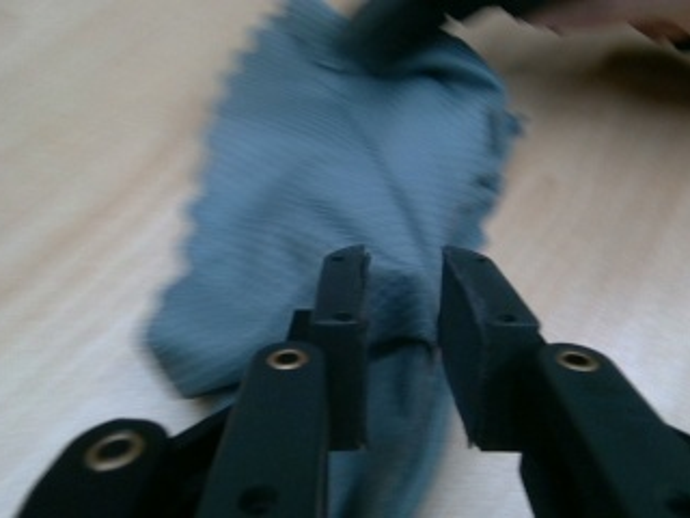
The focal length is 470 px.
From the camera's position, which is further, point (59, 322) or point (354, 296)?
point (59, 322)

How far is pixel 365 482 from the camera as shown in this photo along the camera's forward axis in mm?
101

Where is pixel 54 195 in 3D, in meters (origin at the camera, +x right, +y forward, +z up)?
(-0.099, 0.162, 0.022)

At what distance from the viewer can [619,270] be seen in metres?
0.16

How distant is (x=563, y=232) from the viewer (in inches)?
6.42

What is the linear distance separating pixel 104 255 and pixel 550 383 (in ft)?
0.46

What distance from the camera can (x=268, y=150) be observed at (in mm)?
168

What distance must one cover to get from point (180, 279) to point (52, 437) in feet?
0.17

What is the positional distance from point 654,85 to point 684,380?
5.33 inches

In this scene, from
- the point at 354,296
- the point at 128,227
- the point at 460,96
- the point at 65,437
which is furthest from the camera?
the point at 460,96

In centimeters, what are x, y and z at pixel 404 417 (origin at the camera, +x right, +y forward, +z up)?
(1.4, 11.0, -3.8)

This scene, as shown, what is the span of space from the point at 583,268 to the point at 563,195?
0.101 ft

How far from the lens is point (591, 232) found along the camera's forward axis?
16.4 cm

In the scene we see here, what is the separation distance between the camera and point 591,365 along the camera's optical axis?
6.6 centimetres

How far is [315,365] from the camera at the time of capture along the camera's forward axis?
0.221ft

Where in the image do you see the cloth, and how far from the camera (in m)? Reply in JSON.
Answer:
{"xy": [354, 171], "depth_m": 0.164}

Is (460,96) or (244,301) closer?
(244,301)

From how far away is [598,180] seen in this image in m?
0.17
